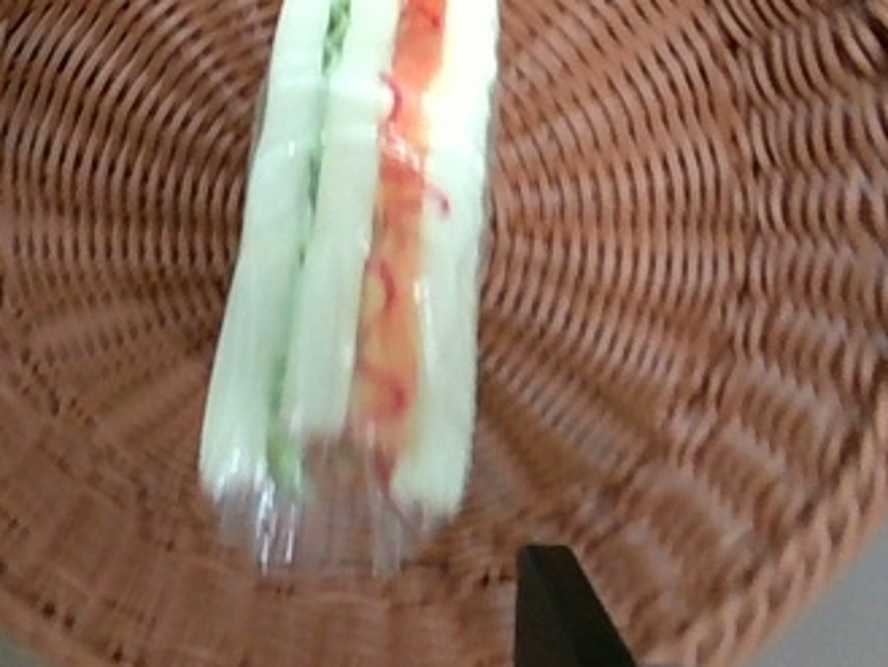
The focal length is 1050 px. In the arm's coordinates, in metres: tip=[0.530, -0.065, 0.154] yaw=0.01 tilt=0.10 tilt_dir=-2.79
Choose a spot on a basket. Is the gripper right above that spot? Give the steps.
Basket: pixel (740, 130)
Where the gripper would land: (255, 443)
Gap right in the image ≈ 0.120 m
Gap up in the image ≈ 0.052 m
Image right, in the arm's axes = (cos(yaw), sin(yaw)) = (cos(0.01), sin(0.01)) = (1.000, 0.010)
Image up, in the arm's axes = (-sin(yaw), cos(yaw)) = (-0.010, 1.000)
Move = gap right * image right + gap up * image up = 0.120 * (1.000, 0.010) + 0.052 * (-0.010, 1.000) = (0.119, 0.053) m
Goal = tip + move = (0.530, -0.065) + (0.119, 0.053) = (0.649, -0.012) m
Distance to move = sqrt(0.119^2 + 0.053^2) = 0.130 m
Lined up (within 0.02 m)? 0.130 >= 0.02, so no
